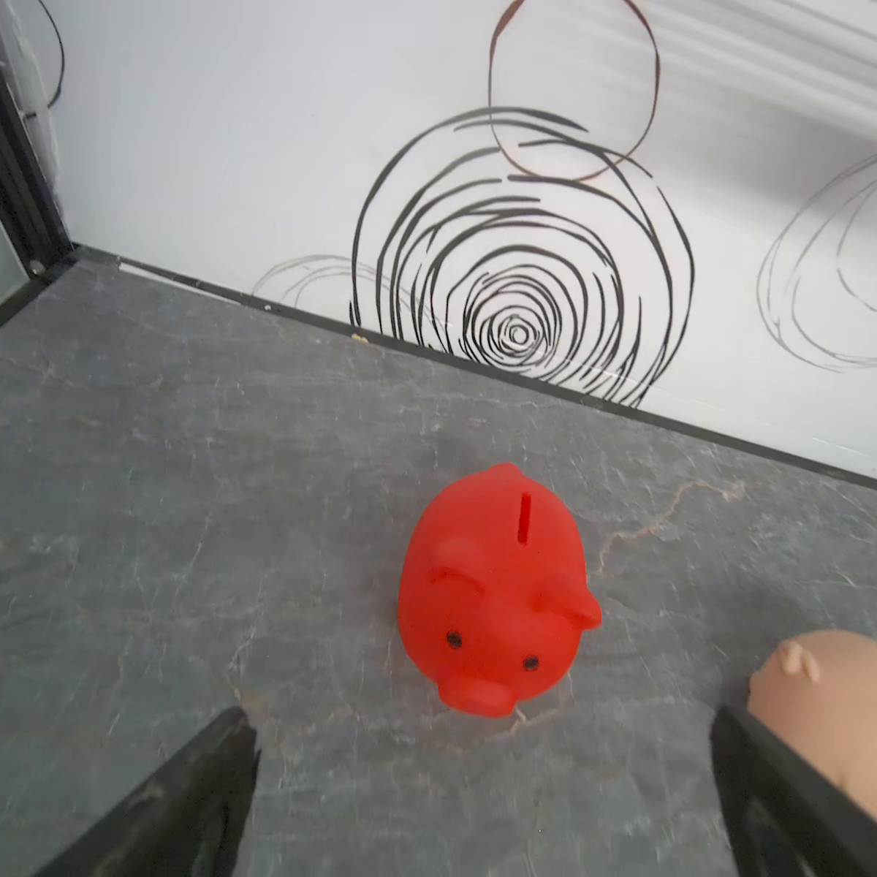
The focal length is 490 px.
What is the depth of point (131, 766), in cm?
23.3
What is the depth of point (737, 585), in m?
0.385
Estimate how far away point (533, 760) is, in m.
0.277
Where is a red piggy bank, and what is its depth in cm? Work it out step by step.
Location: (497, 607)
Edge pixels: (406, 649), (578, 534)
Span in the image = √((578 − 406)² + (649 − 534)²) = 207 px
Real span ≈ 10.3 cm
Depth = focal length × real span / span in the image = 490 × 10.3 / 207 = 24.4 cm
